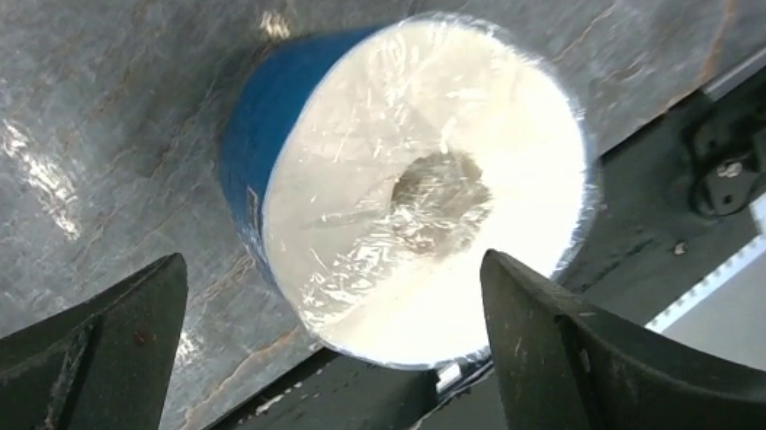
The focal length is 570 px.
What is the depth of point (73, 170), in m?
0.23
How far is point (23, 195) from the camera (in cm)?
23.2
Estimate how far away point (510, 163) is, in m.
0.18
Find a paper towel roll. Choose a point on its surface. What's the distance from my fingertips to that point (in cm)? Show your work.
Where the fingertips would meet: pixel (333, 267), depth ≈ 14.9 cm
Paper towel roll: pixel (436, 150), depth ≈ 17.1 cm
Ahead = object depth − fingertip depth = 17.1 − 14.9 = 2.2 cm
Right of the fingertips ≈ 3.1 cm
Down from the fingertips ≈ -3.2 cm
Straight-line distance = √(ahead² + right² + down²) = √(2.2² + 3.1² + (-3.2)²) = 5.0 cm
